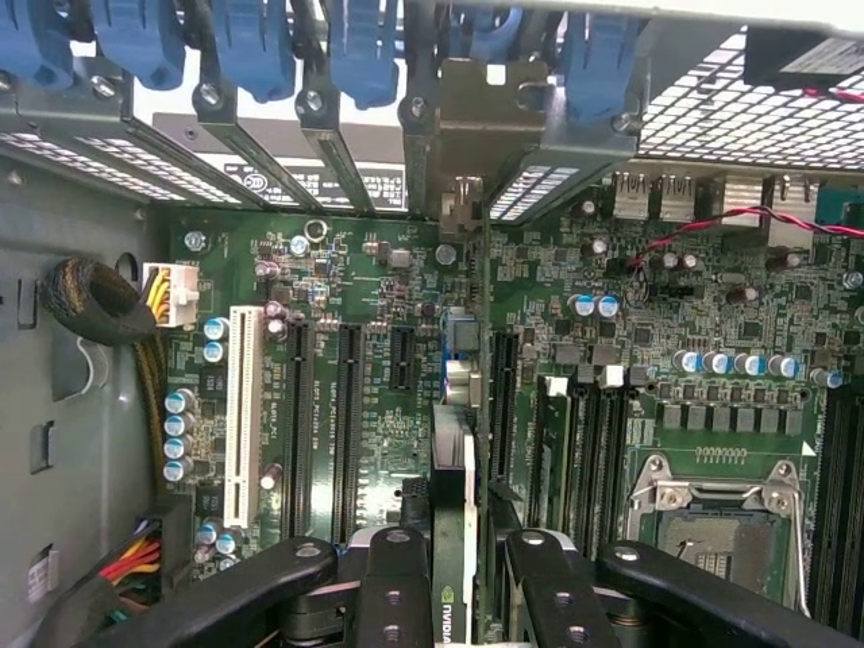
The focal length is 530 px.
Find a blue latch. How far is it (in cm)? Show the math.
Location: (366, 46)
Opposite edges: (330, 55), (394, 55)
Size in pixels = 394 - 330 = 64 px
Actual size ≈ 1.1 cm
Distance from the camera = focal length × actual size / size in pixels = 530 × 1.1 / 64 = 9.1 cm
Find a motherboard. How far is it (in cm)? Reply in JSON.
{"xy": [635, 351], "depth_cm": 21.8}
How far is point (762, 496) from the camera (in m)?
0.222
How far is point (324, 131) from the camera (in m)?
0.107
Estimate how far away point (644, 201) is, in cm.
20.0
